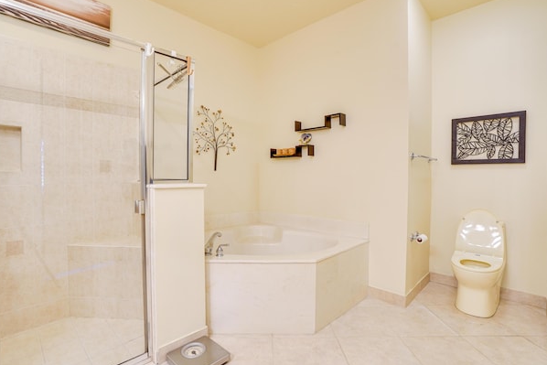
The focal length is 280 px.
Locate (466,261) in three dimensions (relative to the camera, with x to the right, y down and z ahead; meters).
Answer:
(1.70, 0.69, 2.51)

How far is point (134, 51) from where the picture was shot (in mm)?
1773

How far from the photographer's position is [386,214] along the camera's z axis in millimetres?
2503

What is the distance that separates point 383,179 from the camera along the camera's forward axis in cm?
251

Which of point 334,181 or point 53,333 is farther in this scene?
point 334,181

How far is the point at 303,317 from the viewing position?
2007 mm

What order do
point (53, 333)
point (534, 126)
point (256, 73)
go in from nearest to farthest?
1. point (53, 333)
2. point (534, 126)
3. point (256, 73)

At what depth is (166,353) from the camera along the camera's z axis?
1711 millimetres

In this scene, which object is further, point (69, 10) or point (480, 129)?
point (480, 129)

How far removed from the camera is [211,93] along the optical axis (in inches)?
119

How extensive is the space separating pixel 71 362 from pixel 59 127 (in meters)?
1.56

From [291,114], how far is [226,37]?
115 centimetres

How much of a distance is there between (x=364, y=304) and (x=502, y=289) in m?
1.31

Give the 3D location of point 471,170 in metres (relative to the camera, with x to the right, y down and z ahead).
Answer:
(1.90, -0.11, 2.74)

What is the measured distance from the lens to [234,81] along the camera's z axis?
10.7ft

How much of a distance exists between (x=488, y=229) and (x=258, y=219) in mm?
2342

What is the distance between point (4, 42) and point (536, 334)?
416 centimetres

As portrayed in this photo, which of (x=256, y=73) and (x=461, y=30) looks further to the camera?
(x=256, y=73)

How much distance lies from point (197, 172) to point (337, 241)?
61.6 inches

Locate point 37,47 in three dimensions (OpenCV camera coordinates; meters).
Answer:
(-1.69, -0.97, 1.98)

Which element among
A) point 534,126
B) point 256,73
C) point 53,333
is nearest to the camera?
point 53,333

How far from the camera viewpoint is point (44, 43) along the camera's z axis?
2010 mm

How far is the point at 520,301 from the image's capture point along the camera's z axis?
253 cm
